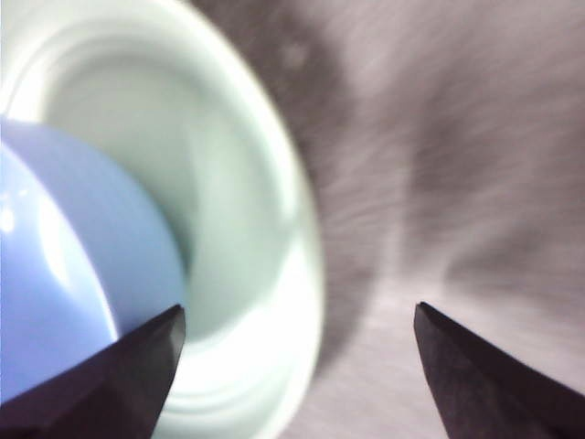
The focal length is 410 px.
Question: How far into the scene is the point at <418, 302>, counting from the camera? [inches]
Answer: That's 5.4 in.

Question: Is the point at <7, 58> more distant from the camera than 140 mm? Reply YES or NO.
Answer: YES

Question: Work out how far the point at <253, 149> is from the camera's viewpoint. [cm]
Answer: Close to 13.7 cm.

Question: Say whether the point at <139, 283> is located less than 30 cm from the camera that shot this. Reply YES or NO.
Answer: YES

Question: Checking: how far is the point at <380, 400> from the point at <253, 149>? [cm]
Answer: approx 10.2 cm

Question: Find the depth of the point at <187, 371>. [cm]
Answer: It's 18.5 cm away.

